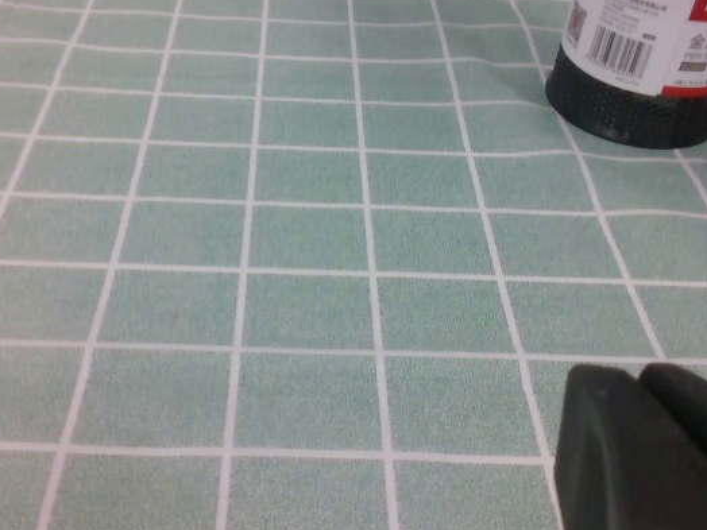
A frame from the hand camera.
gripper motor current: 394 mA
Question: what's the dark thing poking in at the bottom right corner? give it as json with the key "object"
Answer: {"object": "gripper fingers"}

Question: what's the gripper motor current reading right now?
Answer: the gripper motor current is 394 mA.

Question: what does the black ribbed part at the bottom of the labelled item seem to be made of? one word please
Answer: plastic

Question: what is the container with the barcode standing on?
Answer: a green surface with white grid lines

Question: How far off is the worktop at (231, 258) from point (62, 202)?
Answer: ~82 millimetres

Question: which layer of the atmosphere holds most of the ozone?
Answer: the stratosphere

